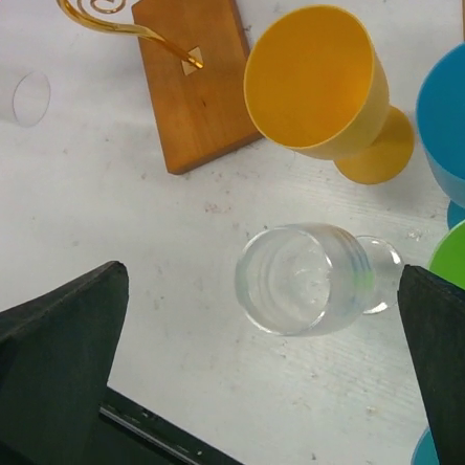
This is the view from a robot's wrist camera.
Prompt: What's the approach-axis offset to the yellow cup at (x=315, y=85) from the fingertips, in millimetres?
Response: 197 millimetres forward.

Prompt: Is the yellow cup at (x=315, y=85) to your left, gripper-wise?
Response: nope

